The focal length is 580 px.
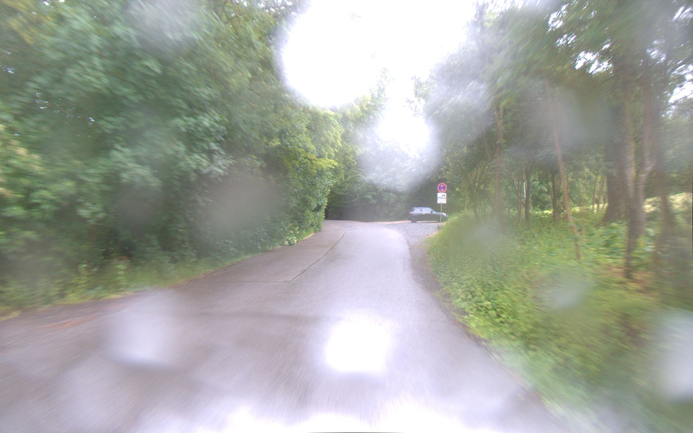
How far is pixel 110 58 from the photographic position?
38.6 feet

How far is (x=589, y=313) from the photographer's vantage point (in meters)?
7.90

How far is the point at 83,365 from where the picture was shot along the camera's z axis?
6.12 metres

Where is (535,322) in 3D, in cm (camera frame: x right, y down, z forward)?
(260, 148, 828)

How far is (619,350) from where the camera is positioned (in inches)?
252

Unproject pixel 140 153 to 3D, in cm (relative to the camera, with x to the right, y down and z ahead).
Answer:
(-415, -112, 1143)

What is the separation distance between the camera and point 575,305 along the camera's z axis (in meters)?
7.99

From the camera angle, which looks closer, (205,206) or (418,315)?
(418,315)

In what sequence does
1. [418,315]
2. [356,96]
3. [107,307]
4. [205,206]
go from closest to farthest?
[418,315]
[107,307]
[205,206]
[356,96]

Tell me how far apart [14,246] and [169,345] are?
4.68 metres

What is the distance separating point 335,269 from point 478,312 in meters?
6.05

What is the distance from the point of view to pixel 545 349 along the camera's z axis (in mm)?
8007

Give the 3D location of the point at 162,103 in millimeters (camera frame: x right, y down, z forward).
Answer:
(-4014, -2202, 12310)

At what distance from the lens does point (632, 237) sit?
8347 mm

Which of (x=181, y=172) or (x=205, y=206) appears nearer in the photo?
(x=181, y=172)

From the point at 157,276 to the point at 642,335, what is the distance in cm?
980

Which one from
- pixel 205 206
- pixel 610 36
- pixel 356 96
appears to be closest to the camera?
pixel 610 36

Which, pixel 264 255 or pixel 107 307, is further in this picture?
pixel 264 255

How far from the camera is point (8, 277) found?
32.8ft

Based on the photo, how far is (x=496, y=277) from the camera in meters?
11.4

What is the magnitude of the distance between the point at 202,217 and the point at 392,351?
10.4 metres

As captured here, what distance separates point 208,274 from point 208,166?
4269 mm

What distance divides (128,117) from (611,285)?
9.31 m
